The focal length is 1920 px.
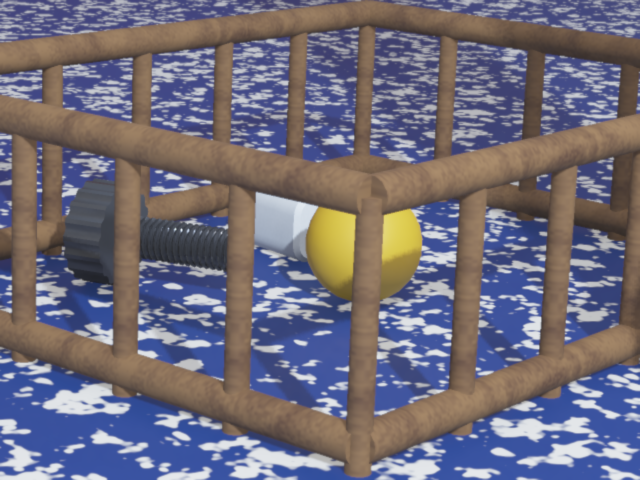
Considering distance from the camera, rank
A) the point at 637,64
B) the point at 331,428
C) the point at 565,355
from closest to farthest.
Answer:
the point at 331,428, the point at 565,355, the point at 637,64

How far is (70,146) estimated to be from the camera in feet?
1.928

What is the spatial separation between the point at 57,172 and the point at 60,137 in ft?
0.518

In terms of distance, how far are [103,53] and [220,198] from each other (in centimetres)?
9.8

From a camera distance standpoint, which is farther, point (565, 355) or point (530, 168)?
point (565, 355)

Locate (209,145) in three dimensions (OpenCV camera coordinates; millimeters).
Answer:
(-32, -27, 551)

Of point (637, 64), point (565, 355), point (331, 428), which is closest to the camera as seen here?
point (331, 428)

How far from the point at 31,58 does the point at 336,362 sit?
17.8cm

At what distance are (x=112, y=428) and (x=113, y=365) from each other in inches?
1.16

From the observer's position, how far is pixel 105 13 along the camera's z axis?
4.652ft

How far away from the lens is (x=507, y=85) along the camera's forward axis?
3.871 feet

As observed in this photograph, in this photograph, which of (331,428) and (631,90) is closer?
(331,428)

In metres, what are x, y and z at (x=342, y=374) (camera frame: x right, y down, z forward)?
(0.007, 0.044, 0.623)

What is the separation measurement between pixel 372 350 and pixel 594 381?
12.5 cm

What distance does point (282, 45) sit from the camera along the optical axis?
1.301 m

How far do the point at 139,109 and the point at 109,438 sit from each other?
24.3 cm

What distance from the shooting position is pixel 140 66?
0.770m

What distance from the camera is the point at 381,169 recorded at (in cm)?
88.3

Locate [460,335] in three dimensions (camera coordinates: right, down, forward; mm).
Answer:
(41, 28, 564)

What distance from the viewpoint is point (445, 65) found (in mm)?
852

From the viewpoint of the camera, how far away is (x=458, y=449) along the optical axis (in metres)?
0.560

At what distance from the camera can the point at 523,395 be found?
58.9cm
